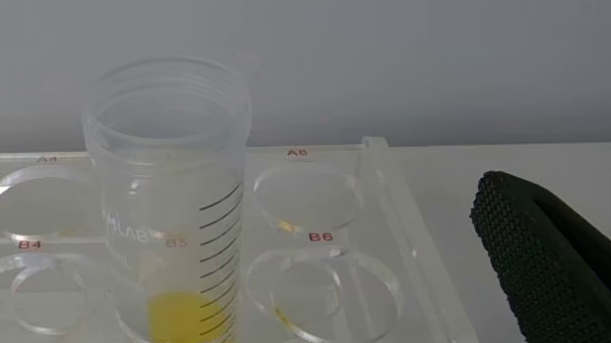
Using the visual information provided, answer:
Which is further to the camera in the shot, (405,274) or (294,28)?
(294,28)

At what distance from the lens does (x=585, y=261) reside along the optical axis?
105mm

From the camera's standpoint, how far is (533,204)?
0.387 ft

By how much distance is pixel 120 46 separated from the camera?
0.288 metres

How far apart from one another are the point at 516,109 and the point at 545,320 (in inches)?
10.29

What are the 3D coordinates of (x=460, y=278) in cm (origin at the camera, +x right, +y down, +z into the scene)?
(5.8, 4.2, 26.6)

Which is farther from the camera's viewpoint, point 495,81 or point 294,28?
point 495,81

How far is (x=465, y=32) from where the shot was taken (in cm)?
32.3

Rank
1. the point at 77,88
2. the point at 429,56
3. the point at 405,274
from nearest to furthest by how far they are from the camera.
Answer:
1. the point at 405,274
2. the point at 77,88
3. the point at 429,56

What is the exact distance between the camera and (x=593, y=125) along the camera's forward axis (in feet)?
1.223

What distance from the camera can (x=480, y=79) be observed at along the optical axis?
34.1 cm

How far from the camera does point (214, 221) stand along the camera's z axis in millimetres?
122

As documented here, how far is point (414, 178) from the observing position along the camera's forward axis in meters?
0.317

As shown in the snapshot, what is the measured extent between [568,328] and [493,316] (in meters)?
0.157

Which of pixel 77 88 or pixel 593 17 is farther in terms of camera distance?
pixel 593 17

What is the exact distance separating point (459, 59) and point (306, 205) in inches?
6.66

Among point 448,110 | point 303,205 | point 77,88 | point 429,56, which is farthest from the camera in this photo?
point 448,110

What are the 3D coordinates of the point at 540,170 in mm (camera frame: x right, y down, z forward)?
(106, 1, 332)

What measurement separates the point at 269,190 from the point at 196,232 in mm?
73

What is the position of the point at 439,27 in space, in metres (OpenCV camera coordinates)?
(0.058, -0.064, 0.319)

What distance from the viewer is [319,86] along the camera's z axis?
12.69 inches

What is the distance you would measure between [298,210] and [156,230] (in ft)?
0.251
